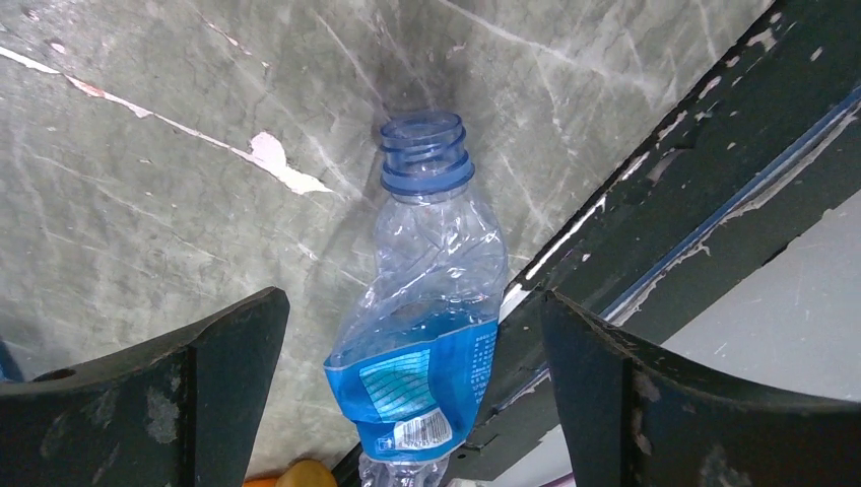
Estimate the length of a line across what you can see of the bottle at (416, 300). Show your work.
Actual size ≈ 6.9 cm
Opposite edges: (366, 289), (498, 320)
Size in pixels = √((498 − 366)² + (320 − 289)²) = 136 px
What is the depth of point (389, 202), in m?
0.180
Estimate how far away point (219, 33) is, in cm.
13.4
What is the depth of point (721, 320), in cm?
26.4
